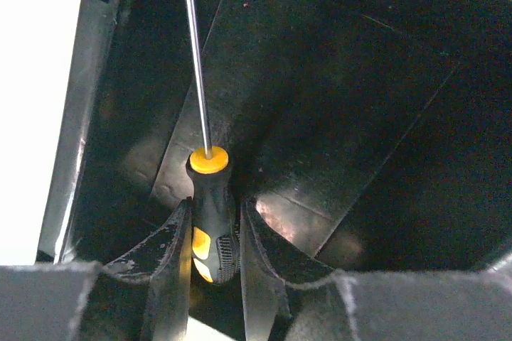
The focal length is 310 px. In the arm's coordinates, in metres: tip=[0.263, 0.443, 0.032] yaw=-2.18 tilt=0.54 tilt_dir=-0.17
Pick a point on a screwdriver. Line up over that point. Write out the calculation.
Screwdriver: pixel (215, 245)
Spot straight below the gripper: (217, 205)
Gap right in the picture ≈ 0.006 m
Gap up in the picture ≈ -0.005 m
Picture right, in the arm's axes = (cos(yaw), sin(yaw)) = (cos(-2.18), sin(-2.18)) = (-0.572, -0.820)
Picture up, in the arm's axes = (-sin(yaw), cos(yaw)) = (0.820, -0.572)
Move = gap right · picture right + gap up · picture up = 0.006 · (-0.572, -0.820) + (-0.005) · (0.820, -0.572) = (-0.008, -0.002) m
Goal = tip + move = (0.263, 0.443) + (-0.008, -0.002) = (0.255, 0.441) m
Length of the move = √((-0.008)² + (-0.002)²) = 0.008 m
Lined up before the move (within 0.02 m)? 0.008 < 0.02, so yes
